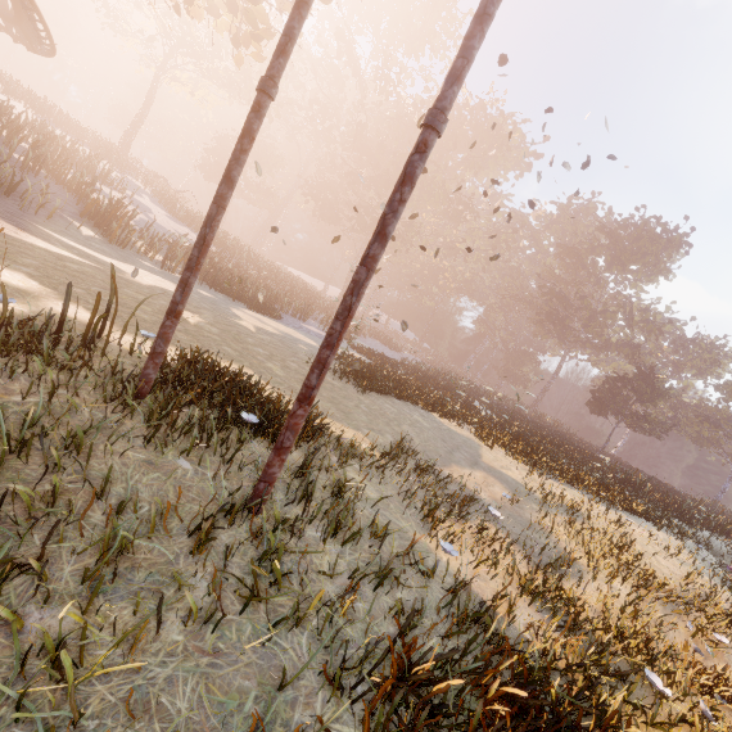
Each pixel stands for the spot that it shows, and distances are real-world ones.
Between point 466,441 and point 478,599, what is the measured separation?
8653 mm

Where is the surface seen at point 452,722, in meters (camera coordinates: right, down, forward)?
(0.58, 2.38, 2.65)

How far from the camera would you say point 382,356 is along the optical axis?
24974 millimetres

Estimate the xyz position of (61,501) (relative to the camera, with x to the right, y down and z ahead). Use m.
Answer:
(-2.21, 0.99, 3.07)

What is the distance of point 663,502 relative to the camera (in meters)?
18.7

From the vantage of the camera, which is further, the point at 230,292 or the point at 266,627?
the point at 230,292

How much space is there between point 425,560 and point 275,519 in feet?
6.68

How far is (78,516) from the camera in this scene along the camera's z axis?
301 centimetres

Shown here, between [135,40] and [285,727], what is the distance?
55276 millimetres

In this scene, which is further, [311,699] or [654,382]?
[654,382]

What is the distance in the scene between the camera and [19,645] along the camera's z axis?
208cm

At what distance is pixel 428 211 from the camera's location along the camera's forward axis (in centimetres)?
5326

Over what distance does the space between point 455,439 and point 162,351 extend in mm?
9666

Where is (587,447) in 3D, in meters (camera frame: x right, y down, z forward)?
(19.79, 7.30, 35.48)

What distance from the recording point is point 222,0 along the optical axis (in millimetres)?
12324

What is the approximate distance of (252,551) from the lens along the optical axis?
134 inches

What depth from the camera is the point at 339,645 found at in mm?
2910

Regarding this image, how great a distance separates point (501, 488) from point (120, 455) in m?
9.23

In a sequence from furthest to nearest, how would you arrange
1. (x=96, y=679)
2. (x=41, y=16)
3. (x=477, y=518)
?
(x=41, y=16), (x=477, y=518), (x=96, y=679)

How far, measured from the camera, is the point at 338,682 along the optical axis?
8.08ft

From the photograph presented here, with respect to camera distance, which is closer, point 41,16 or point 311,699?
point 311,699

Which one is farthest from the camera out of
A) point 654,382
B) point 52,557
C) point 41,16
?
point 654,382

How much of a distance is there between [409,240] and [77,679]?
49894 mm
